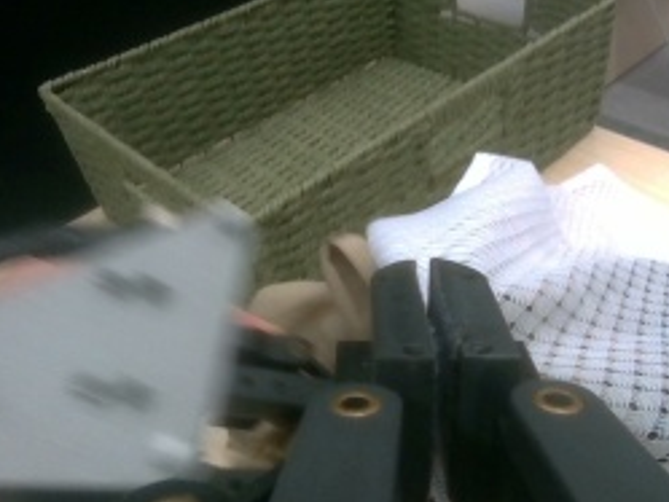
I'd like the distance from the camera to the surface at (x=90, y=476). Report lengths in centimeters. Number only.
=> 9.3
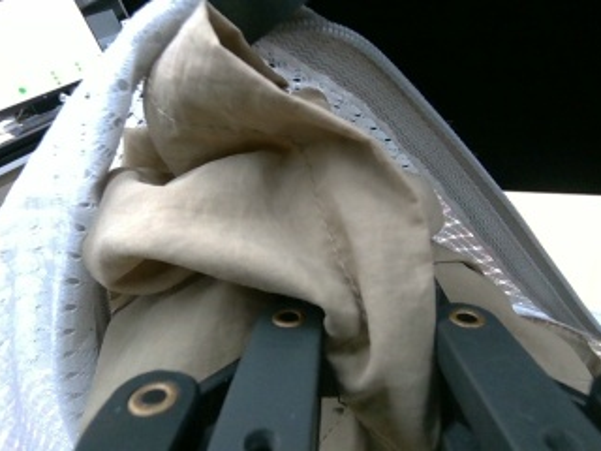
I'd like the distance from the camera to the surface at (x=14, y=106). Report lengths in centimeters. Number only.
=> 155.7
